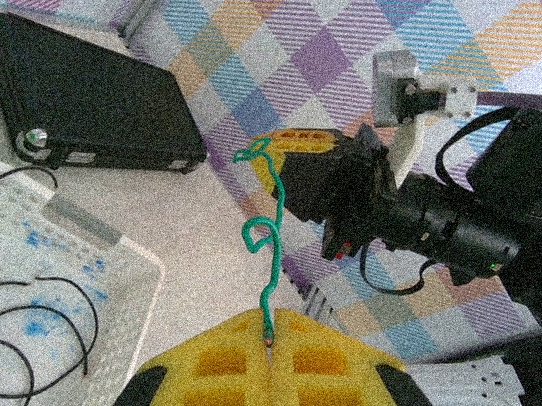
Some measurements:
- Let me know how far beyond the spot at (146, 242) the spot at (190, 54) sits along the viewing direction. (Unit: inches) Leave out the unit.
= 9.4
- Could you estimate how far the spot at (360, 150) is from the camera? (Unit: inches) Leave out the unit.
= 9.1
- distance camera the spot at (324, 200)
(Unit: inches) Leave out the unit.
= 9.4
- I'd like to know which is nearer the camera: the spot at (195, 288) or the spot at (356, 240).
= spot at (356, 240)
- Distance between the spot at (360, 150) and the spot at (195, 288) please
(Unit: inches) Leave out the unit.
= 15.0
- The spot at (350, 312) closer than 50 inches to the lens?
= yep
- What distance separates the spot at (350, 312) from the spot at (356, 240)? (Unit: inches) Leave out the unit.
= 25.0
